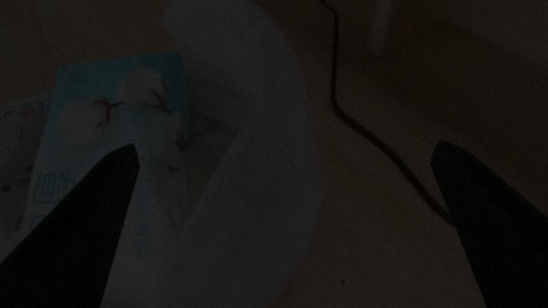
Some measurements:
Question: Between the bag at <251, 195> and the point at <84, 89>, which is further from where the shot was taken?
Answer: The point at <84, 89>

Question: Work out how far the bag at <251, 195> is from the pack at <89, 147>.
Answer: 11 cm

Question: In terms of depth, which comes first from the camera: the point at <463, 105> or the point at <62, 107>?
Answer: The point at <62, 107>

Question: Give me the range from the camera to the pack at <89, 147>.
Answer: 23 cm

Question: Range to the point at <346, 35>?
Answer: 45 cm

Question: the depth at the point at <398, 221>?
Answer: 29 cm

